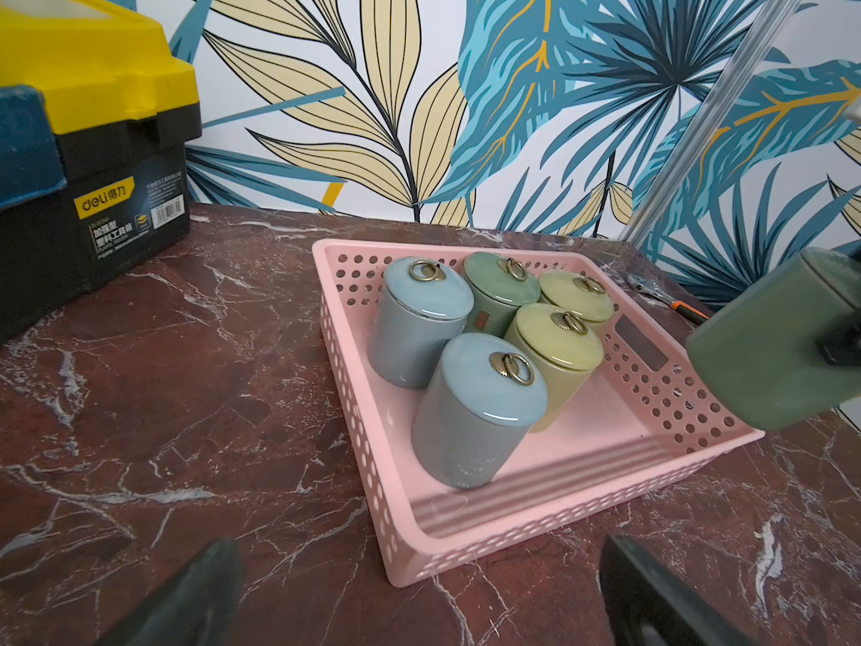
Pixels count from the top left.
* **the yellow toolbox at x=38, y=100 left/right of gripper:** left
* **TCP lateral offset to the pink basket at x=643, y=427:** right: 24.0 cm
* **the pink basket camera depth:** 40.6 cm
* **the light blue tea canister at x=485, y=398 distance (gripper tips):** 15.7 cm
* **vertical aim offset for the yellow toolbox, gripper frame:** up: 10.4 cm
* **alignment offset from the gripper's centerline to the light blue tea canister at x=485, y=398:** right: 4.3 cm, down: 5.7 cm
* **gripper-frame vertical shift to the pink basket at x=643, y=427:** down: 17.6 cm
